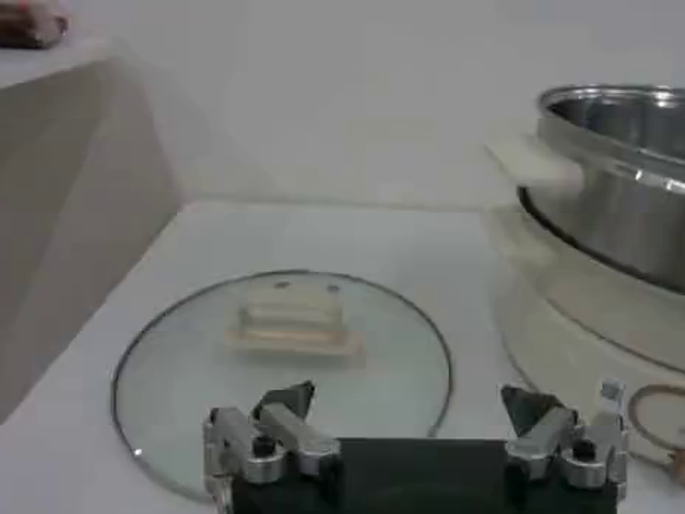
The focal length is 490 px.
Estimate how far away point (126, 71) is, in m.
0.63
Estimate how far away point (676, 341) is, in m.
0.30
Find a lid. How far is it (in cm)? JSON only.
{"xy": [269, 331], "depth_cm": 42.7}
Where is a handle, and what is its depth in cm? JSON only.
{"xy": [539, 169], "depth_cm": 31.5}
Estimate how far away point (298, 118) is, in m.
0.66
